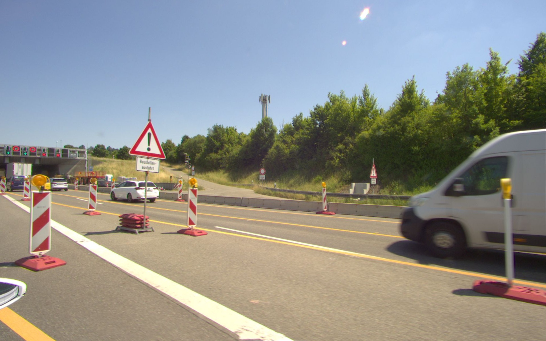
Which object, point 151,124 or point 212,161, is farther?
point 212,161

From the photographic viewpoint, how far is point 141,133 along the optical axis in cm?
799

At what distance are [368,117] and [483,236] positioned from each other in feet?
97.9

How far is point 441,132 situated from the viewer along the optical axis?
23006mm

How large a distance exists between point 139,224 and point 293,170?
34229mm

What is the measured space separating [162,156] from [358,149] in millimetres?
24474

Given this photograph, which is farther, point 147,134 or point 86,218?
point 86,218

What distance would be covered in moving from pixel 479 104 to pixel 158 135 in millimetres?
23980

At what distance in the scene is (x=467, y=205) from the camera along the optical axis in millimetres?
5463

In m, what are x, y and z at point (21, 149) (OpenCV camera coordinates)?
(-62.67, -6.20, 69.36)

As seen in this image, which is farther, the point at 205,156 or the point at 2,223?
the point at 205,156

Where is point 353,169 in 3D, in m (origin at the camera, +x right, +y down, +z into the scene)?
(8.20, -0.60, 28.66)

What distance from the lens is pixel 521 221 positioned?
495cm

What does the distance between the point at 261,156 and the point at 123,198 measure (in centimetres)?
3598

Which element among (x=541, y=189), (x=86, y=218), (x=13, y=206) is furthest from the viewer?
(x=13, y=206)

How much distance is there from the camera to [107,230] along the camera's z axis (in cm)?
825

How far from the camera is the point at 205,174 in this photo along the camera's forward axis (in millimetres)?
64440

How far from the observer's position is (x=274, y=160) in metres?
49.3

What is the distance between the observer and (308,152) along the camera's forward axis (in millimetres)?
39659

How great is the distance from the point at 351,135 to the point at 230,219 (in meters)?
25.5

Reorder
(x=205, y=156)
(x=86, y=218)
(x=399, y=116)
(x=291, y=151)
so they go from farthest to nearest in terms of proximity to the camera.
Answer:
(x=205, y=156) > (x=291, y=151) > (x=399, y=116) > (x=86, y=218)

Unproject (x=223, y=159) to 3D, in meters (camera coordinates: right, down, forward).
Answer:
(-11.55, -3.62, 64.30)

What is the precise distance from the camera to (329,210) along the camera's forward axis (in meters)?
14.4
